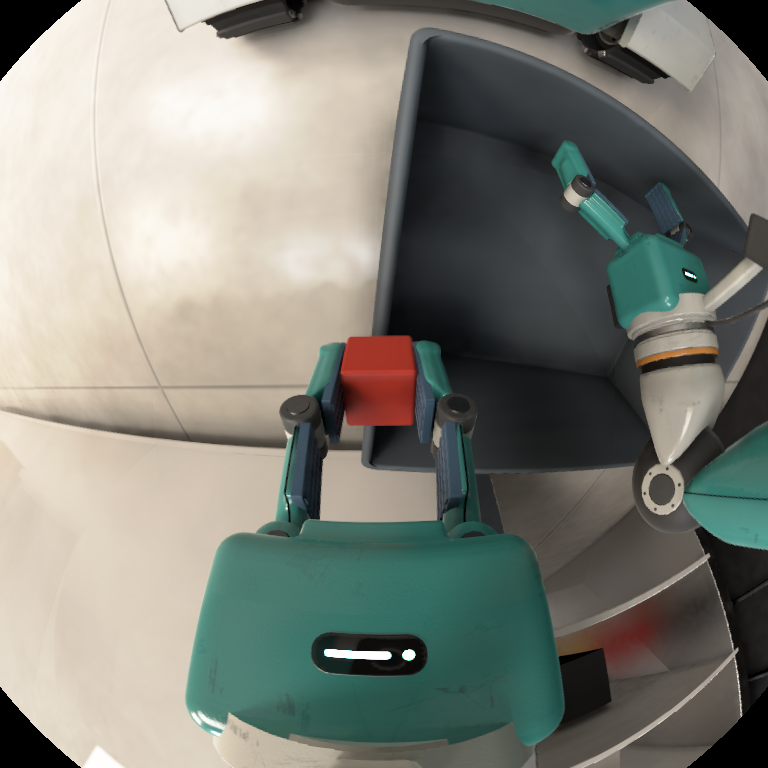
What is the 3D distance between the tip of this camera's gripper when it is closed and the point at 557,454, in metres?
0.23

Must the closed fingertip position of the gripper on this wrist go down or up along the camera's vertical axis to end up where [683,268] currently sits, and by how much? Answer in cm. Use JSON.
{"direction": "up", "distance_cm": 6.7}

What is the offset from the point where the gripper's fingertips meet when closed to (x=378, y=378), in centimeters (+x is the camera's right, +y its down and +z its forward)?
(0.0, 0.0, -1.5)

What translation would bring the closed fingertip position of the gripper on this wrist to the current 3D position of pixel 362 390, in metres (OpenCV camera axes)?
(-0.007, 0.005, -0.012)

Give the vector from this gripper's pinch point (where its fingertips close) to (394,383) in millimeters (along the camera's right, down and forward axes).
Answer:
(6, 2, -14)

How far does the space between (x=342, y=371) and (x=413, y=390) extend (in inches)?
1.22

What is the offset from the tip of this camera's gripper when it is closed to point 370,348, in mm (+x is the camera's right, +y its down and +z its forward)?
(-4, -14, -3)

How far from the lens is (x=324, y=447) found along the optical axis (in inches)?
4.45

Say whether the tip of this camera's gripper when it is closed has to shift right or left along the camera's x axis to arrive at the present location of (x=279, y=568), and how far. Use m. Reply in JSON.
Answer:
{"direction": "left", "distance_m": 0.018}

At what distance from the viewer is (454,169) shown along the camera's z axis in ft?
0.82

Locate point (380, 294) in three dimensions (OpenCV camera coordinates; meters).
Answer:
(-0.002, -0.047, 0.150)

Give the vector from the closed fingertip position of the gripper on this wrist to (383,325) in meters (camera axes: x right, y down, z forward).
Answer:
(0.002, -0.030, 0.023)

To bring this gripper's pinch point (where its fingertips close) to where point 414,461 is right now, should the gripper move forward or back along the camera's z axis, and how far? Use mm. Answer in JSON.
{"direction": "forward", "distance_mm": 107}

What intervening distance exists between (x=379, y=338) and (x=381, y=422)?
0.132 feet

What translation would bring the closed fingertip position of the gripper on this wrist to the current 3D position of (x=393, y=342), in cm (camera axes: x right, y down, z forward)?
(0.7, -1.8, 0.1)

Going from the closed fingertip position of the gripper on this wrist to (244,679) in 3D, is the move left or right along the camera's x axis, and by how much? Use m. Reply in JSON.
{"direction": "left", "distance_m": 0.021}

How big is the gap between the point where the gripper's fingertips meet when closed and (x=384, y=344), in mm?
17

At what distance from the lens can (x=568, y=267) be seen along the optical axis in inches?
12.18

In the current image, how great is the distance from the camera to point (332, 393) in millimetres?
110

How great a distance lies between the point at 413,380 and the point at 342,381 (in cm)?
3.0
